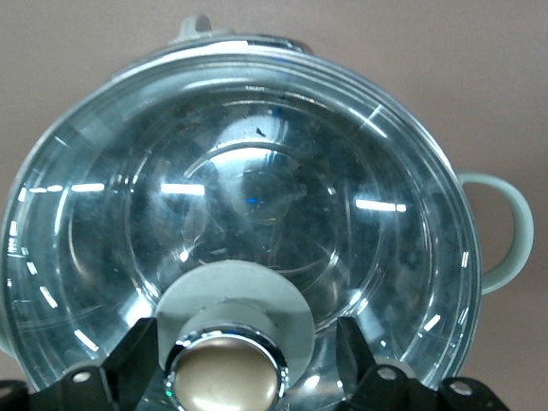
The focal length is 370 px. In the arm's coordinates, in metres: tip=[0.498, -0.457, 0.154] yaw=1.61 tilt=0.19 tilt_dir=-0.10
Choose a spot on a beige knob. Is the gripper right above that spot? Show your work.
Beige knob: at (226, 381)
Going straight down, the gripper lands at: (246, 330)
Gap right in the image: about -0.004 m
Gap up in the image: about 0.005 m (as if seen from straight overhead; perspective puts the point's pixel below the landing spot)
Image right, in the arm's axes = (cos(yaw), sin(yaw)) = (cos(1.61), sin(1.61)) = (-0.039, 0.999)
Image up, in the arm's axes = (-sin(yaw), cos(yaw)) = (-0.999, -0.039)
Move = gap right * image right + gap up * image up = -0.004 * (-0.039, 0.999) + 0.005 * (-0.999, -0.039) = (-0.005, -0.004) m
Target = tip + move = (0.498, -0.457) + (-0.005, -0.004) = (0.493, -0.461) m
Length of the move = sqrt((-0.005)^2 + (-0.004)^2) = 0.006 m
Lined up (within 0.02 m)? 0.006 < 0.02, so yes
